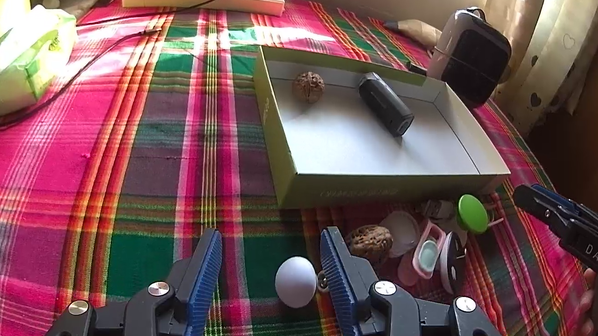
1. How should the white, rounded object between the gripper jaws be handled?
It should be grasped gently, as it has a smooth, rounded surface that may roll or slip and it could be fragile.
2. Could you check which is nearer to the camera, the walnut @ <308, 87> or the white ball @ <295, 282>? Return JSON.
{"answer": "white ball"}
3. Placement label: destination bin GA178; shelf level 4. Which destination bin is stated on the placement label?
Bin GA178
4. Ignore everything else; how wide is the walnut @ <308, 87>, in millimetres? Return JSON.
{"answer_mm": 27}
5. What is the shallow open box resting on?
The box is resting on a plaid cloth.
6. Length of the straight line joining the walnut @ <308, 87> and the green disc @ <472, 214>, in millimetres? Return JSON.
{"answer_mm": 168}
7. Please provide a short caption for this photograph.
A gripper is positioned over a colourful plaid cloth strewn with assorted small objects and an open box.
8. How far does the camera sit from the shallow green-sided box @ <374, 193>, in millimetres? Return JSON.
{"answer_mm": 171}
